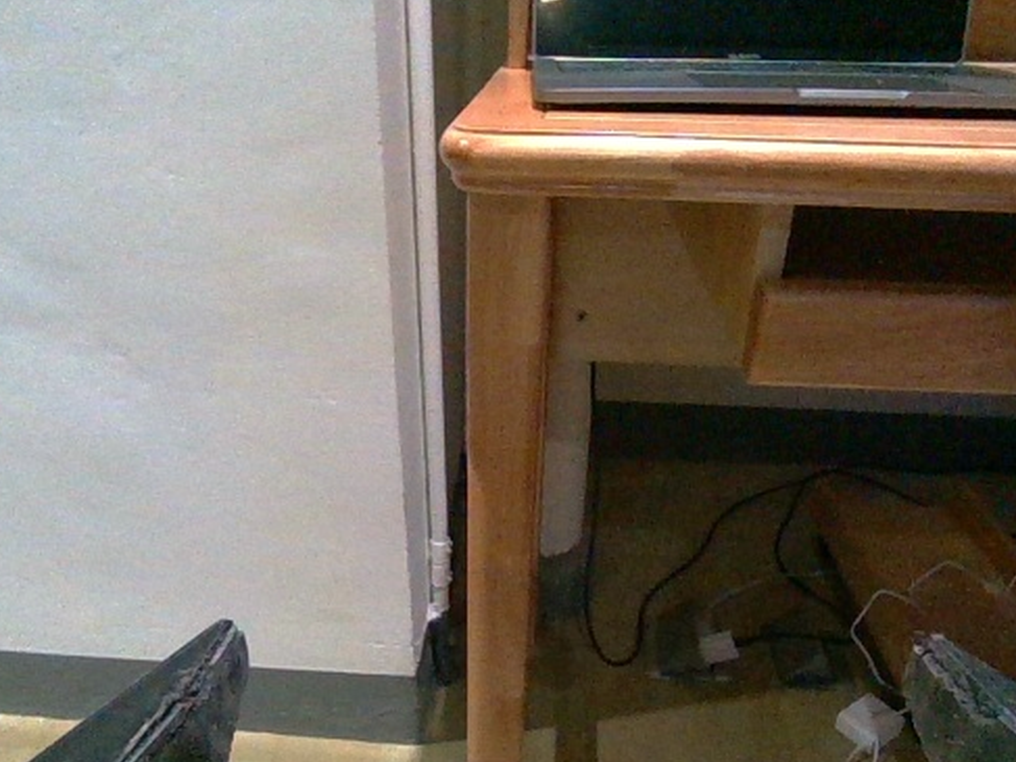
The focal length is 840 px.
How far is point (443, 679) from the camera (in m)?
1.031
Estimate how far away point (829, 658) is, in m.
1.137
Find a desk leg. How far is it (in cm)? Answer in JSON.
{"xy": [510, 226], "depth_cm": 36.1}
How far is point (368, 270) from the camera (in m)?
0.704
